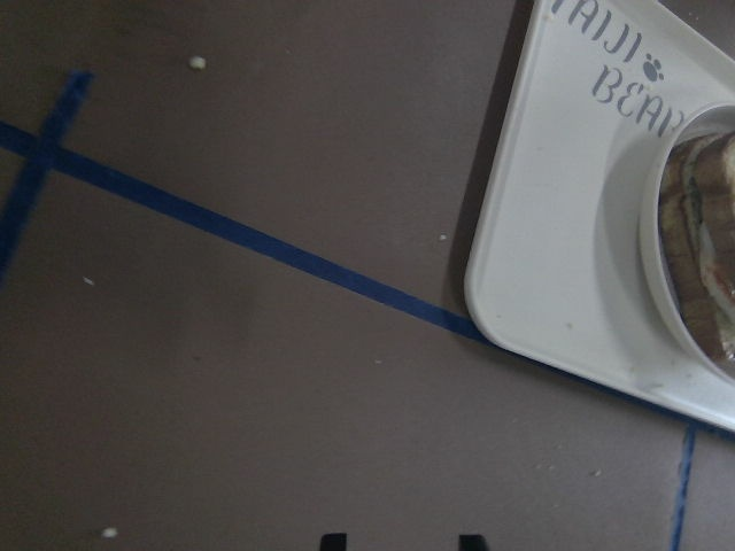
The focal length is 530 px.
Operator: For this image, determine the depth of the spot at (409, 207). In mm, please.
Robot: 289
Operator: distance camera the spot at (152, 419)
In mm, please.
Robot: 231
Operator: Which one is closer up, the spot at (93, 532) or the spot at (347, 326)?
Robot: spot at (93, 532)
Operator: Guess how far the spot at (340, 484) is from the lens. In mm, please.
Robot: 260
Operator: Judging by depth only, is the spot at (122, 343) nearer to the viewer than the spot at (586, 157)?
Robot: Yes.
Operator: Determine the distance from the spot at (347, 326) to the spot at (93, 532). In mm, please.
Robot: 140
